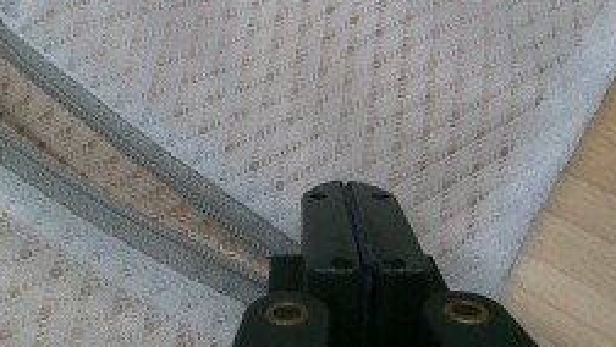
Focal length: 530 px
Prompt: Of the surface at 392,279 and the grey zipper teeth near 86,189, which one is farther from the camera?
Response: The grey zipper teeth near 86,189

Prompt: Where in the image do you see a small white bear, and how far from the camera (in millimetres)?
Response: I'd need a view that shows the small white bear, and this one doesn't.

